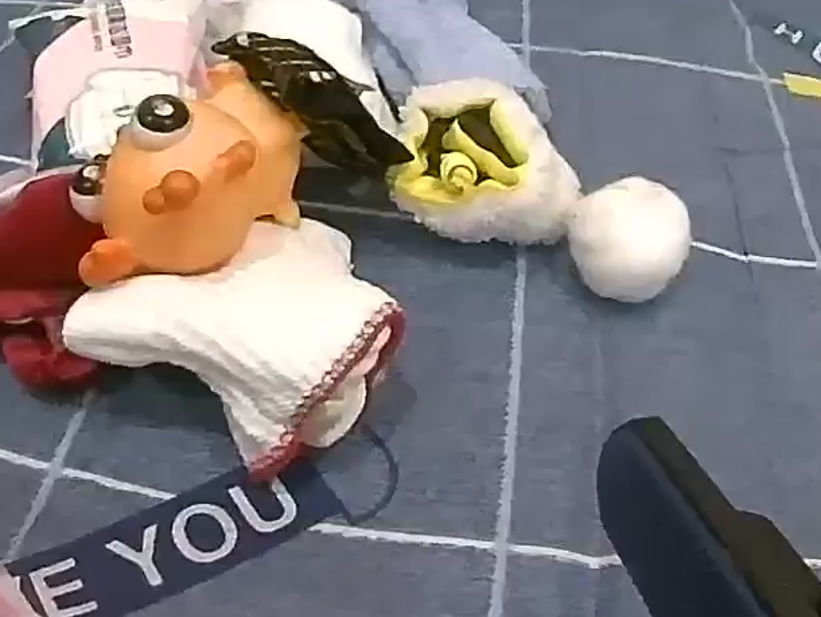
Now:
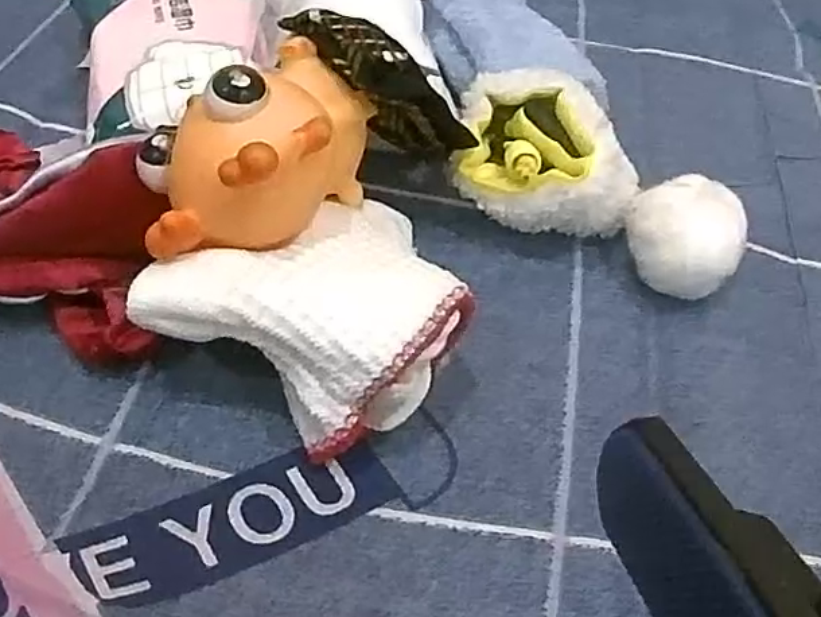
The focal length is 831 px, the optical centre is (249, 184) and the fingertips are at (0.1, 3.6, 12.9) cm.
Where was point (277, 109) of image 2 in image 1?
[201, 136]
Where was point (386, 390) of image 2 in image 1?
[320, 407]
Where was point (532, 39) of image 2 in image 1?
[469, 49]
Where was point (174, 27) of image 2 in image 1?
[113, 55]
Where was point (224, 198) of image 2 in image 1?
[151, 226]
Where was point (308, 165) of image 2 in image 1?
[233, 189]
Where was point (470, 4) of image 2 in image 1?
[406, 17]
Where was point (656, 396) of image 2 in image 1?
[601, 400]
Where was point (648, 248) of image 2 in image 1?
[590, 253]
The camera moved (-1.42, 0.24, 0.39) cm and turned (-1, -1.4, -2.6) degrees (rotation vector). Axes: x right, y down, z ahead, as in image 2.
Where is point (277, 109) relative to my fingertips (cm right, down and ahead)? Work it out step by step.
Match in image 1: (201, 136)
Lens distortion: small
Without the rotation = (201, 136) rotated by (1, 1.4, 2.6) degrees = (224, 120)
Parallax in x = 224 - 277 = -53 px
Pixels from centre = 224 - 249 = -25 px
Depth = (focal length * move right - pixels from centre * move ahead) / parallax = (831 * (-1.42) - (-25) * 0.39) / (-53) = (-1180.02 - (-9.75)) / (-53) = -1170.27 / (-53) = 22.1 cm
Right of the camera = (x - centre x) * depth / focal length = (277 - 249) * 22.1 / 831 = 0.7 cm
Down from the camera = (y - centre y) * depth / focal length = (109 - 184) * 22.1 / 831 = -2.0 cm
From the fingertips = (right, down, depth) - fingertips = (0.7, -2.0, 22.1) - (0.1, 3.6, 12.9) = (0.6, -5.6, 9.2) cm
Would the fingertips close on that exact spot? no
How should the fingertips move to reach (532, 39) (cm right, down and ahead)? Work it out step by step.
Match in image 1: (469, 49)
Lens distortion: too large to triangulate
Depth ≈ 30.9 cm
Right of the camera ≈ 11.1 cm
Down from the camera ≈ -5.7 cm
From the fingertips = (right, down, depth) - fingertips = (11.1, -5.7, 30.9) - (0.1, 3.6, 12.9) = (11.0, -9.3, 18.0) cm
Would the fingertips close on that exact spot? no
